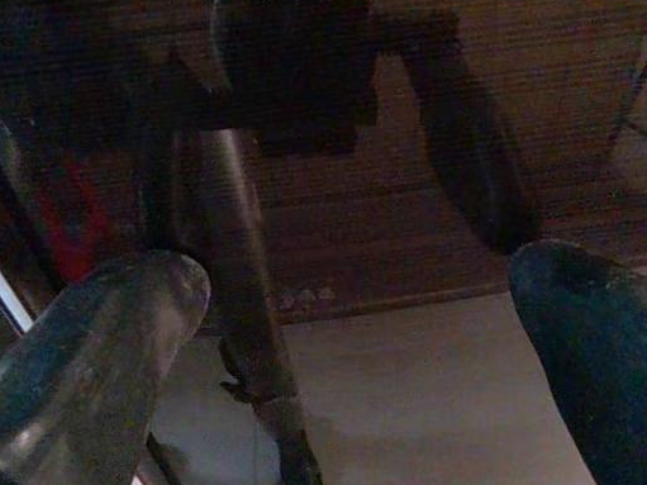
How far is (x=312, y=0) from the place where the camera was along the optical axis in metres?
0.078

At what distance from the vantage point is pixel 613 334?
0.230ft

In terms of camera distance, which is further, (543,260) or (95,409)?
(543,260)

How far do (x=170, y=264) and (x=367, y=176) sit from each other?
1.62 inches

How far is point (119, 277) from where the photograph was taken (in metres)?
0.076

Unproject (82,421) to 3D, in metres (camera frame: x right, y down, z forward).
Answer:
(-0.028, 0.020, 0.059)

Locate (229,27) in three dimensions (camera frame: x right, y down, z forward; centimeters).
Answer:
(-1.5, -3.4, 8.0)

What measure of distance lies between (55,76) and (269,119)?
3.6 cm

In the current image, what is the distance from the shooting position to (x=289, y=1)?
7.7 centimetres

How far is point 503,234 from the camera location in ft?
0.357

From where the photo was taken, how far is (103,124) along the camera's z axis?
9.0 centimetres

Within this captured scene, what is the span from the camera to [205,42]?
0.081 m

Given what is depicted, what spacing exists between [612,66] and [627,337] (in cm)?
5.1

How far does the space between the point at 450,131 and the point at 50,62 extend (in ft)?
0.231

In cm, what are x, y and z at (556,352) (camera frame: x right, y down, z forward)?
(3.9, 1.8, 8.5)

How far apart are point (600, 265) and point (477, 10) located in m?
0.047

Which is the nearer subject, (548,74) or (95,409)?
(95,409)

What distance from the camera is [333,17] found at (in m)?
0.080

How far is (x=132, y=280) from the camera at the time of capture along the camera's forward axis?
3.02 inches

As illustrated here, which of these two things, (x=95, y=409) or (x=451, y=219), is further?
(x=451, y=219)

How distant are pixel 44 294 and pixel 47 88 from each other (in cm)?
5.0
